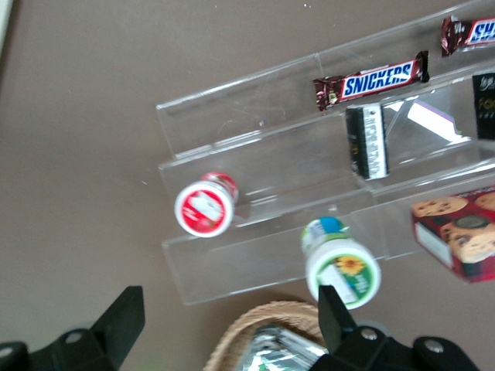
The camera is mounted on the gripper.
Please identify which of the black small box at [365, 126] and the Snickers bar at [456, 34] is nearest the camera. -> black small box
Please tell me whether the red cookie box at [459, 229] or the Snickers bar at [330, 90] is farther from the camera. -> Snickers bar
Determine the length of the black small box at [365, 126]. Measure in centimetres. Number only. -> 7.4
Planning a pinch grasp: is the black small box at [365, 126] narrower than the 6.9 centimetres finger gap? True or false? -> true
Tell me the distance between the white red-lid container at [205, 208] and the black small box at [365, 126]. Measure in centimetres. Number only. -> 17.7
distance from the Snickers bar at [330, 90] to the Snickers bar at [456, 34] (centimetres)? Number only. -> 16.0
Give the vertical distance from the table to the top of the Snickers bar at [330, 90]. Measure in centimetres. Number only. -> 5.0
